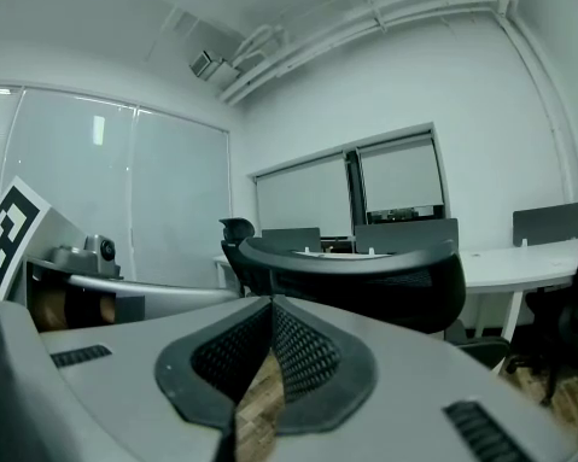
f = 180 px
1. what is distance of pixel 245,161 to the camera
7.5ft
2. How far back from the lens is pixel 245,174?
7.5ft
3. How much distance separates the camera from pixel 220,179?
6.6ft
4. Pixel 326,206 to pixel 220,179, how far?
4.2ft
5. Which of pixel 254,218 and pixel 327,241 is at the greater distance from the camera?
Pixel 254,218
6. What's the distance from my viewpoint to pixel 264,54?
4.5ft
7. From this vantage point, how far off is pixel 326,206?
6.0ft
